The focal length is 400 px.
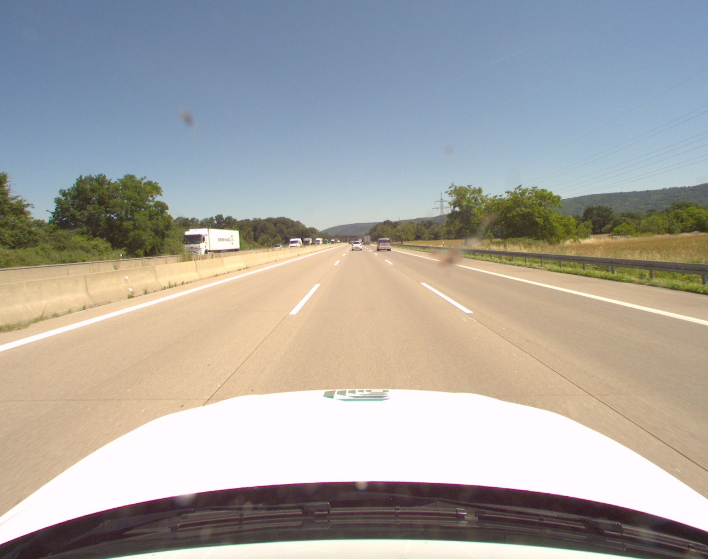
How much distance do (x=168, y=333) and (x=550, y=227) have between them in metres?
53.1

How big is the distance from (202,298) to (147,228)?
52.5m

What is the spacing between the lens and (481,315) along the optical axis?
8104 mm

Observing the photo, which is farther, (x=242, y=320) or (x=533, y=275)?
(x=533, y=275)

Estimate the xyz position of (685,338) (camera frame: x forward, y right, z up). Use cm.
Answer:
(614, 492, -84)

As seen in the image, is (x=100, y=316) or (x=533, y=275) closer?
(x=100, y=316)

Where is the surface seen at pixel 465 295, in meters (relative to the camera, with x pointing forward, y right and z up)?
(10.89, 2.98, -0.40)

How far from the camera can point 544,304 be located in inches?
371

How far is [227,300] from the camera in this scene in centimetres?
1081

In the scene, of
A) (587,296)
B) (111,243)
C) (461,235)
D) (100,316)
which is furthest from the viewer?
(461,235)

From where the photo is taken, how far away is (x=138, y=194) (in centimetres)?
5893

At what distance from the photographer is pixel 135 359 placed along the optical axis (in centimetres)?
546

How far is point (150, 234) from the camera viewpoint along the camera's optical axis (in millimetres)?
59095

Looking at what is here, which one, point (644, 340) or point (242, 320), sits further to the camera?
point (242, 320)

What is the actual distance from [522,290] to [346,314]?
6286 millimetres

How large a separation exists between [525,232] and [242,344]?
53482 mm

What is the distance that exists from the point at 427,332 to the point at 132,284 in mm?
9615

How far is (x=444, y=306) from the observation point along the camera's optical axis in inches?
369

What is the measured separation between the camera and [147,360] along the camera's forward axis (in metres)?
5.44

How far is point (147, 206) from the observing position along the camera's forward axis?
58468mm

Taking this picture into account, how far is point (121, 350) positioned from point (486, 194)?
74.1 metres

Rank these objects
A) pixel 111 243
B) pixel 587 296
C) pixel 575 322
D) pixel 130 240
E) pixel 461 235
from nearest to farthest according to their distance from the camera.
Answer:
pixel 575 322 → pixel 587 296 → pixel 130 240 → pixel 111 243 → pixel 461 235

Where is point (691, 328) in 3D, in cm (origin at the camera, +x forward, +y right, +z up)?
(683, 558, -77)
